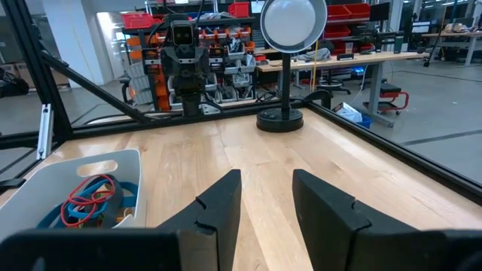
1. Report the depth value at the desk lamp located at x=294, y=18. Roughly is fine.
roughly 45 centimetres
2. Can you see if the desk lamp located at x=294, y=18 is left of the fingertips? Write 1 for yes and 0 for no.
0
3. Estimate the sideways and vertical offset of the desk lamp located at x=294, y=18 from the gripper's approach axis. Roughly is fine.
9 centimetres right, 10 centimetres up
